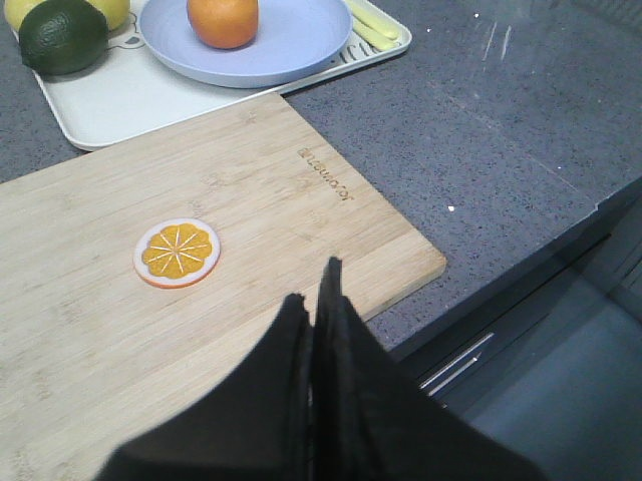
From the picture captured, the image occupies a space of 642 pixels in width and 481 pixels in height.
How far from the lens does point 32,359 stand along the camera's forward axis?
289 mm

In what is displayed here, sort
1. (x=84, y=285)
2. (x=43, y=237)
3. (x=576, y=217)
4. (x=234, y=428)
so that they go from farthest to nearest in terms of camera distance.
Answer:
(x=576, y=217) > (x=43, y=237) > (x=84, y=285) > (x=234, y=428)

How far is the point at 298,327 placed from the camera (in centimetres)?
10.5

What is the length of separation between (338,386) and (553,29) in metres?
0.626

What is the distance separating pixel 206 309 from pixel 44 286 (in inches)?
4.17

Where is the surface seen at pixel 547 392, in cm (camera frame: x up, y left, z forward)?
(-42.0, -54.4, 119.7)

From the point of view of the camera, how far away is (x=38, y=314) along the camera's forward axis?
308mm

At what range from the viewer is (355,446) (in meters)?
0.067

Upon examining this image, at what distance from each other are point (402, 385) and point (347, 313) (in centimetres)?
2.9

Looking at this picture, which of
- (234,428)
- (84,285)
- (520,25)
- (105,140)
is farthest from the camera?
(520,25)

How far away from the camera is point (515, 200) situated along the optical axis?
40.2 centimetres

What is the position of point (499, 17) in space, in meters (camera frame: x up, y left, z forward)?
(0.246, -0.217, 0.607)

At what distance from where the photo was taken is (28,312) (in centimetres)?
30.9

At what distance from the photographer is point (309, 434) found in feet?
0.318

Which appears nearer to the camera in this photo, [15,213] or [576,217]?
[15,213]

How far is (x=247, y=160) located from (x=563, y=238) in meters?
0.264

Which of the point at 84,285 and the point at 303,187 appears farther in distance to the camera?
the point at 303,187

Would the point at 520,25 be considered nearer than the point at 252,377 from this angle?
No

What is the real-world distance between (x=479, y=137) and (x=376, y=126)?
9.5 cm

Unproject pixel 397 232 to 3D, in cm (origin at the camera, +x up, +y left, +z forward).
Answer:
(-1.1, -5.6, 36.4)

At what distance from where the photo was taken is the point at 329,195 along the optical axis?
38.5 centimetres

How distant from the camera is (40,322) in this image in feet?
0.999

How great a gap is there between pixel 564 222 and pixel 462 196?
79mm
